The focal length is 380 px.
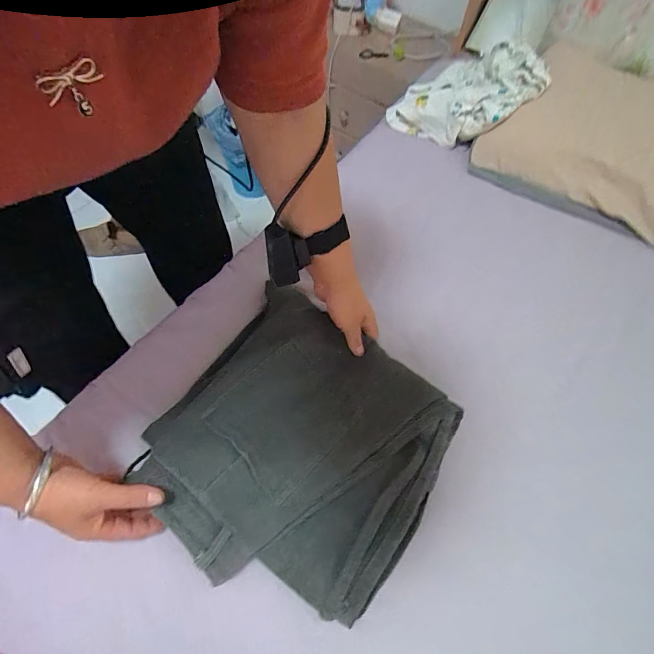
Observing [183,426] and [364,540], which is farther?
[183,426]

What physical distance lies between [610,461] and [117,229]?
4.762 feet

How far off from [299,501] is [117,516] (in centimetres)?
19.3

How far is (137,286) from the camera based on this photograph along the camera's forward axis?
4.003ft

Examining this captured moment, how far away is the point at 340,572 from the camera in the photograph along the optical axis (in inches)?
15.65

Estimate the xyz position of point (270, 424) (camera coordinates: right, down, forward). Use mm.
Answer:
(-71, 122, 477)

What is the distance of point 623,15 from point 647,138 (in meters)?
0.25

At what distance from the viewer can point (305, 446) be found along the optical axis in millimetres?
470

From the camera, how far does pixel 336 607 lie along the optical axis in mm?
383

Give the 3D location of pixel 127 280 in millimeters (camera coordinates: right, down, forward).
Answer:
(-631, -146, 1210)

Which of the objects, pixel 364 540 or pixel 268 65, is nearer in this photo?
pixel 268 65

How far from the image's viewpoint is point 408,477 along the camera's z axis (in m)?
0.45

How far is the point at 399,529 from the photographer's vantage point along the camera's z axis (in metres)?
0.43

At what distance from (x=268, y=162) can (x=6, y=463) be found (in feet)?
1.22

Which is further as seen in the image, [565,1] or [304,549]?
[565,1]

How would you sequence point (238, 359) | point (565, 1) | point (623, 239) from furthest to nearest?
point (565, 1)
point (623, 239)
point (238, 359)

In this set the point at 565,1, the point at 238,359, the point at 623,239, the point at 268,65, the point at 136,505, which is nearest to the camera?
the point at 268,65

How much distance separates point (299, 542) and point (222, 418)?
0.550ft

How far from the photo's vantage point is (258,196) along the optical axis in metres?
1.30

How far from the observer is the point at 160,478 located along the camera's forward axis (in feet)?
1.42

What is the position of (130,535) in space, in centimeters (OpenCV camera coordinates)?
(-21.1, 22.5, 41.0)

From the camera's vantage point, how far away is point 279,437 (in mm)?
470

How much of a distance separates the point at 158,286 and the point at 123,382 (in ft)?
2.62
